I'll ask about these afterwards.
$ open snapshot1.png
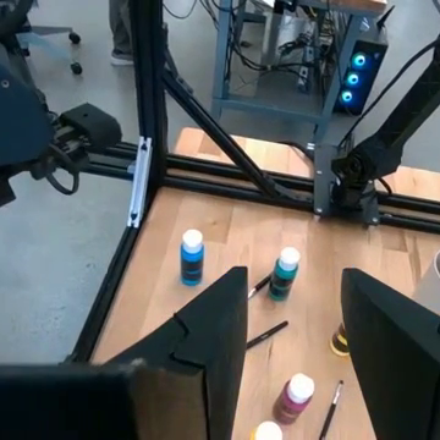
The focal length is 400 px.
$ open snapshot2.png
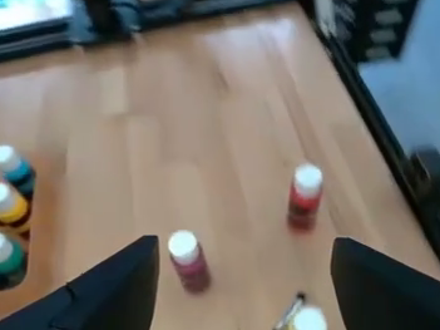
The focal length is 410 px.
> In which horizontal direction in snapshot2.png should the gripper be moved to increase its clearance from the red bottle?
left
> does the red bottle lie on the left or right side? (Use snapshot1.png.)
right
